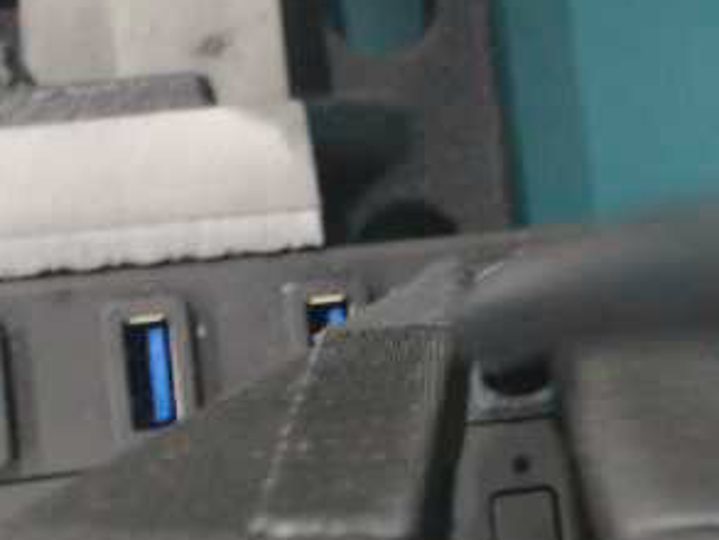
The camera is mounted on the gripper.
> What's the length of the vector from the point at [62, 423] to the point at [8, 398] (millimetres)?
6mm.
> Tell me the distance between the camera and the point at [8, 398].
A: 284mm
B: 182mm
B
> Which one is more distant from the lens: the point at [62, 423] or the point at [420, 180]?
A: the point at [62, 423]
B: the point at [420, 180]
B
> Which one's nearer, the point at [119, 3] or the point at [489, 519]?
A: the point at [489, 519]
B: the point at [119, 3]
A
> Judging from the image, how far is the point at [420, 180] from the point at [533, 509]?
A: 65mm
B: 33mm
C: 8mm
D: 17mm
A
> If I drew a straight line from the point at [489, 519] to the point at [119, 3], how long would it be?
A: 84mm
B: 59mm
A
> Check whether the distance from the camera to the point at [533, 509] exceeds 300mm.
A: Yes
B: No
B
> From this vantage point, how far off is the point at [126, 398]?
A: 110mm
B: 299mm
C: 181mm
C
